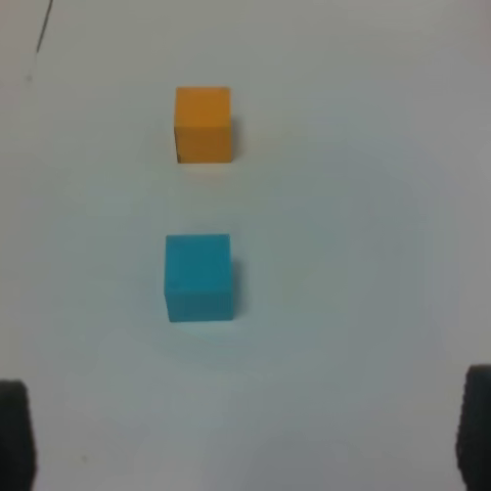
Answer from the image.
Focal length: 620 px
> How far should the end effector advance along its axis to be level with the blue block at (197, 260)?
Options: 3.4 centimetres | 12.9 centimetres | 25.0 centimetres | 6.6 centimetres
25.0 centimetres
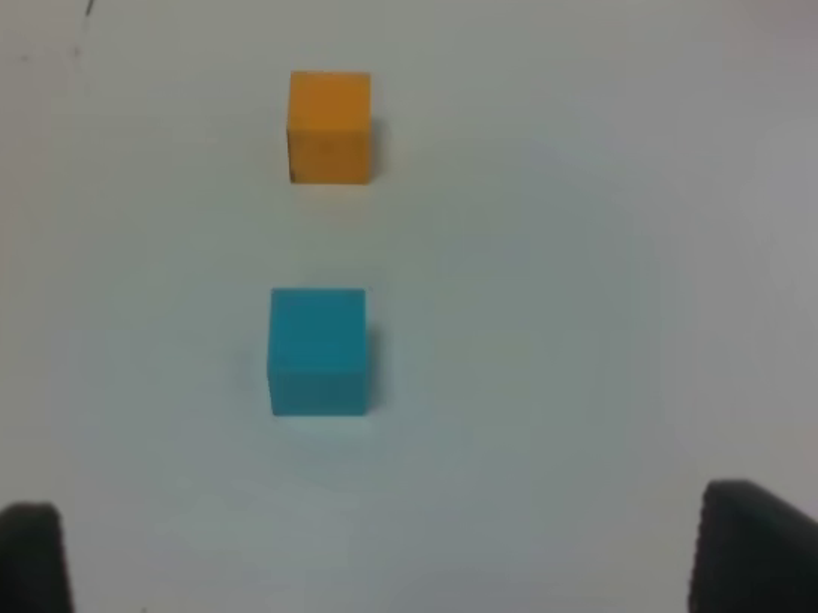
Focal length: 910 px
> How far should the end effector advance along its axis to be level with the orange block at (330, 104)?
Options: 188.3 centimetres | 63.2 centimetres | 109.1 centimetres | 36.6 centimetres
36.6 centimetres
